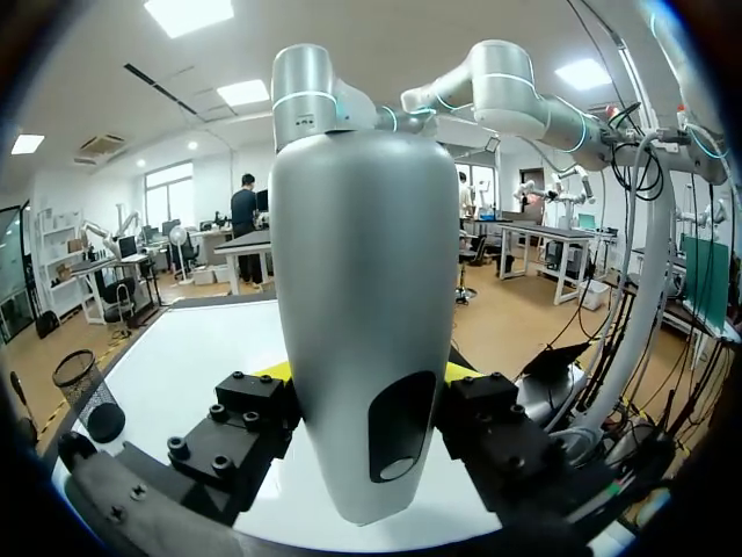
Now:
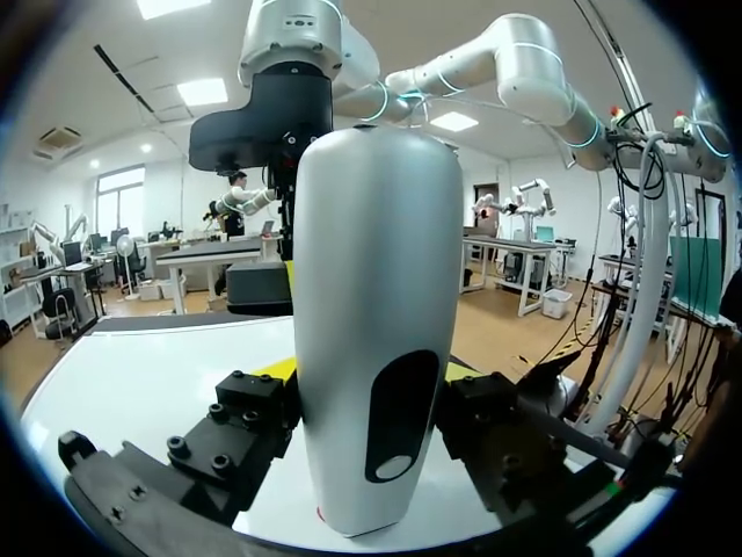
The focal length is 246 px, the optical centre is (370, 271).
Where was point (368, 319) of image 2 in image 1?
moved
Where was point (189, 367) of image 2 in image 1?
[255, 326]
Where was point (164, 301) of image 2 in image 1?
[217, 284]
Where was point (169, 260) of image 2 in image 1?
[223, 250]
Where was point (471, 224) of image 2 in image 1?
[517, 210]
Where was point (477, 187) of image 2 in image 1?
[523, 171]
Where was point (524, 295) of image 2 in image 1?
[560, 284]
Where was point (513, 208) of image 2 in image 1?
[552, 195]
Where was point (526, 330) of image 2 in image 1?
[560, 319]
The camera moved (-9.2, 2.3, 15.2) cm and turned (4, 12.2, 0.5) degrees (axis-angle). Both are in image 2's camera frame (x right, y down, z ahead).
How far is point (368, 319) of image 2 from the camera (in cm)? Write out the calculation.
Match in image 1: it moved, so can't triangulate
Depth by eye ≈ 6.4 cm
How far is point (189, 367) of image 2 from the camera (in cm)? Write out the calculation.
Match in image 1: (255, 326)
Lens distortion: too large to triangulate
Depth by eye ≈ 22.9 cm
